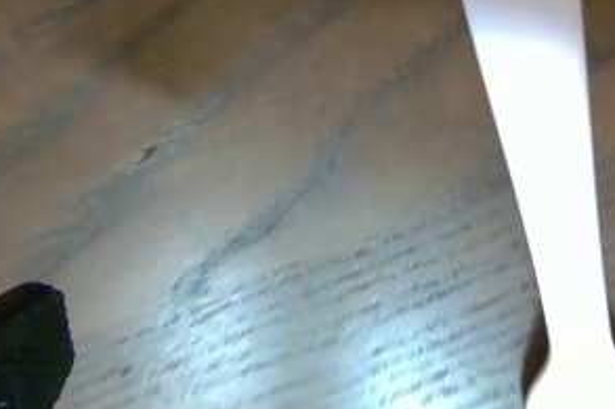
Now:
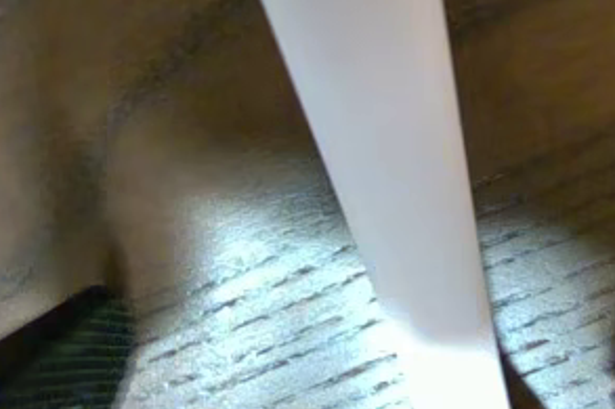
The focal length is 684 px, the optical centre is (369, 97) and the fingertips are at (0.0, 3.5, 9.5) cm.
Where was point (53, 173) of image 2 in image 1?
[304, 153]
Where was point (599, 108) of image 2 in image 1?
out of view
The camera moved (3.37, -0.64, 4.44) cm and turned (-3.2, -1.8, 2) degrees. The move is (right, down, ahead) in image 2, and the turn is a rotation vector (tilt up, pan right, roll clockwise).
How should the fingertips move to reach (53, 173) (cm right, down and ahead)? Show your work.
In image 1: (304, 153)
Lens distortion: small
Corrected for the turn = (304, 153) rotated by (3.2, 1.8, -2) degrees = (327, 116)
Shift in x = 327 - 53 = 274 px
Pixels from centre = 327 - 369 = -42 px
Depth = (focal length * move right - pixels from centre * move ahead) / shift = (684 * 3.37 - (-42) * 4.44) / 274 = (2305.08 - (-186.48)) / 274 = 2491.56 / 274 = 9.1 cm
Right of the camera = (x - centre x) * depth / focal length = (53 - 369) * 9.1 / 684 = -4.2 cm
Down from the camera = (y - centre y) * depth / focal length = (173 - 97) * 9.1 / 684 = 1.0 cm
From the fingertips = (right, down, depth) - fingertips = (-4.2, 1.0, 9.1) - (0.0, 3.5, 9.5) = (-4.2, -2.5, -0.4) cm
If I closed now, would that point be between the fingertips? no
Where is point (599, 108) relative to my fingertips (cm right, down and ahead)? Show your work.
In image 1: out of view, so can't triangulate
Depth by eye: about 8.6 cm
Right of the camera = (x - centre x) * depth / focal length = (599 - 369) * 8.6 / 684 = 2.9 cm
Down from the camera = (y - centre y) * depth / focal length = (108 - 97) * 8.6 / 684 = 0.1 cm
From the fingertips = (right, down, depth) - fingertips = (2.9, 0.1, 8.6) - (0.0, 3.5, 9.5) = (2.9, -3.4, -0.9) cm
If I closed now, would that point be between the fingertips? no
